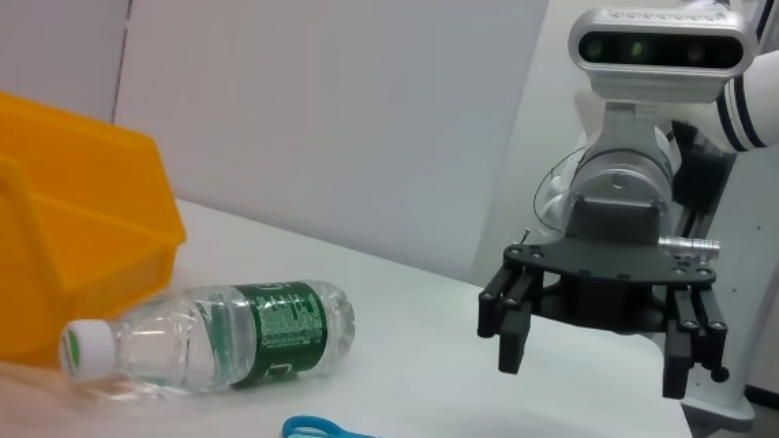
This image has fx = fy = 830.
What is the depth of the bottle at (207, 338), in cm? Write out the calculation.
Real size ≈ 17.8 cm
Edge pixels: (60, 355), (354, 322)
Apparent size = √((354 - 60)² + (355 - 322)²) = 296 px
Distance = focal length × real size / apparent size = 830 × 17.8 / 296 = 49.9 cm
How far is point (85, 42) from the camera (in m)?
0.786
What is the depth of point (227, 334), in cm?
48.2
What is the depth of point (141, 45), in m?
0.843
